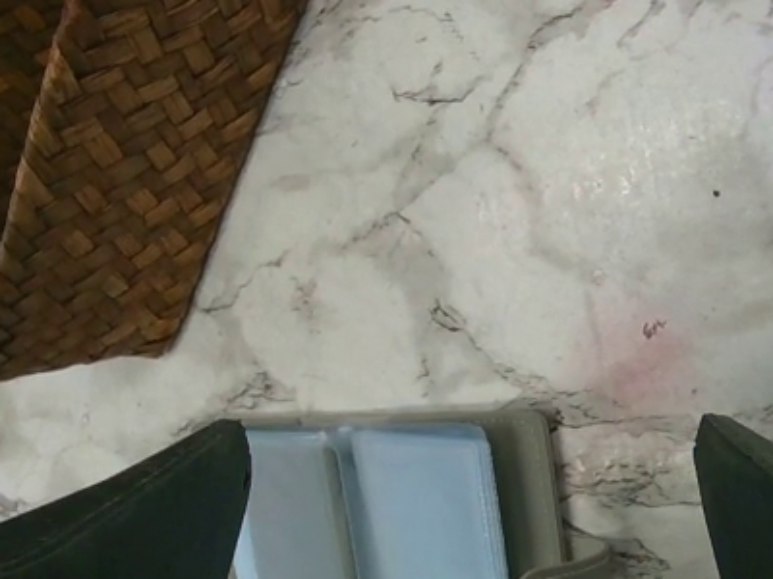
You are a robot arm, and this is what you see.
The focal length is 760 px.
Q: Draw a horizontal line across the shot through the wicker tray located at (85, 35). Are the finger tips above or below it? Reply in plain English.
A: In the shot, the finger tips are below the wicker tray located at (85, 35).
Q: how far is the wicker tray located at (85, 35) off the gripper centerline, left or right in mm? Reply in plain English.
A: About 104 millimetres left.
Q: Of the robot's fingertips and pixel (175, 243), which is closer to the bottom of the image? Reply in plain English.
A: The robot's fingertips are closer to the bottom edge than pixel (175, 243).
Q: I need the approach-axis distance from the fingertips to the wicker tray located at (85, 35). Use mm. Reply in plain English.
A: The wicker tray located at (85, 35) is 111 millimetres ahead.
